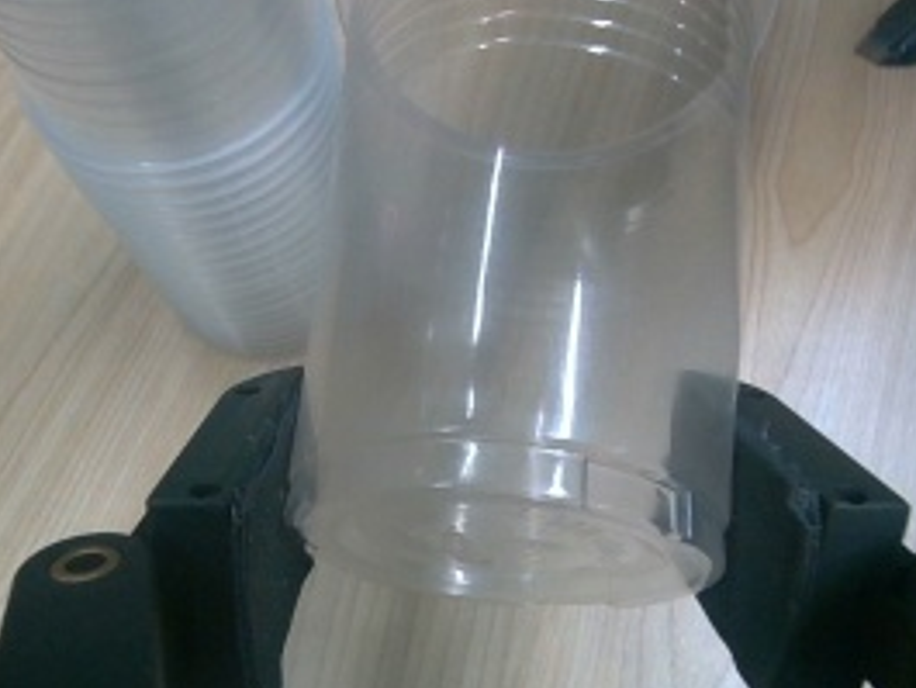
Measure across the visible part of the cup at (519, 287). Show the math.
Real size ≈ 4.7 cm
Edge pixels: (332, 275), (736, 302)
Apparent size = √((736 - 332)² + (302 - 275)²) = 405 px
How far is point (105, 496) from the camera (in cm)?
22.5
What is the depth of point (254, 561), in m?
0.08
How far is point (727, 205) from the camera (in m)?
0.09
